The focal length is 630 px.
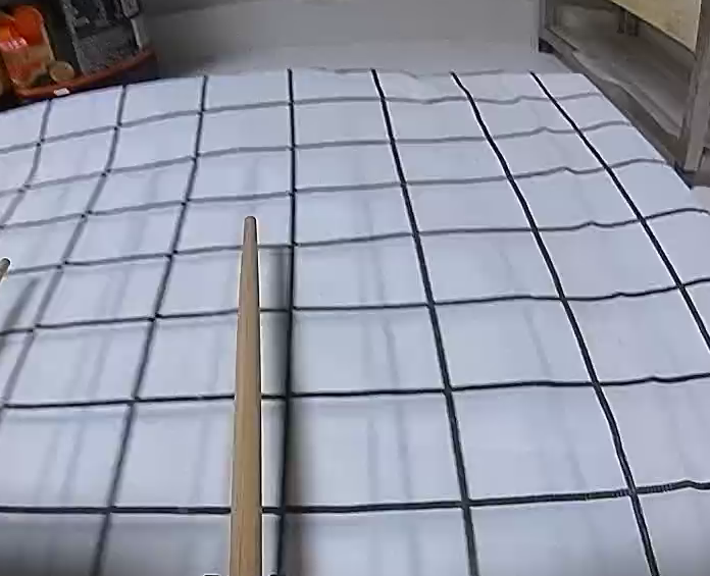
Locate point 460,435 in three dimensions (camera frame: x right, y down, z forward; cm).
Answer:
(3.0, 4.0, 16.9)

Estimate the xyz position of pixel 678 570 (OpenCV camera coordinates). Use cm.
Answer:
(8.5, 6.3, 13.3)

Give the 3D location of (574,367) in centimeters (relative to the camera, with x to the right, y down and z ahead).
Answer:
(6.9, 2.1, 18.8)

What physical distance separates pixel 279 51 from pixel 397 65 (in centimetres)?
8.8

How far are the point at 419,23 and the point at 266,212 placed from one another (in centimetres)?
27.5

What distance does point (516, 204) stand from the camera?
25.6cm

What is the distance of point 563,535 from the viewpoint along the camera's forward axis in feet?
0.47

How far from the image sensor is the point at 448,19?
1.490 feet

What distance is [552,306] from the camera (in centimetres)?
21.0

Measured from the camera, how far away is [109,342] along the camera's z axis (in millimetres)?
203

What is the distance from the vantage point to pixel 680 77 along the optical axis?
1.224 ft

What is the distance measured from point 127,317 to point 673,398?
0.18 metres

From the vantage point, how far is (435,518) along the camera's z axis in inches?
5.86

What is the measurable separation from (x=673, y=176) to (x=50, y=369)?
26.7 centimetres

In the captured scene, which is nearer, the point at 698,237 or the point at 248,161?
the point at 698,237

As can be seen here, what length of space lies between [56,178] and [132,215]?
7.2 centimetres

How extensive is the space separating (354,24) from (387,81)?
0.14 meters

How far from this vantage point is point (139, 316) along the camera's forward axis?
0.21 m

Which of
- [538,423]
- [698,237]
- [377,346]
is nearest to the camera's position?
[538,423]

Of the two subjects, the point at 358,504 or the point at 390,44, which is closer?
the point at 358,504

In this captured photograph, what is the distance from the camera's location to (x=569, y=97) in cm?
32.9

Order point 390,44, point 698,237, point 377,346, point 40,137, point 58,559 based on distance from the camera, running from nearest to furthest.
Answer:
point 58,559 → point 377,346 → point 698,237 → point 40,137 → point 390,44

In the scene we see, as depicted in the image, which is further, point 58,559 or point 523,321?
point 523,321
